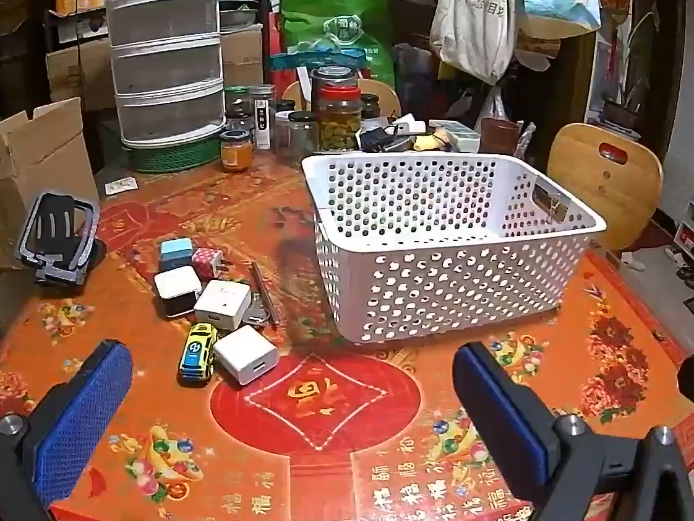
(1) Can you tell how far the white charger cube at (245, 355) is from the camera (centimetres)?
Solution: 31.6
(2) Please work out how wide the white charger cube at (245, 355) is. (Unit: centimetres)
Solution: 4.9
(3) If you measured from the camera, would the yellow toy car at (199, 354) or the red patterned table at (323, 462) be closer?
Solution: red patterned table
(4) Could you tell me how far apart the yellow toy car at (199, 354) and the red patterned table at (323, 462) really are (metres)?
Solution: 0.141
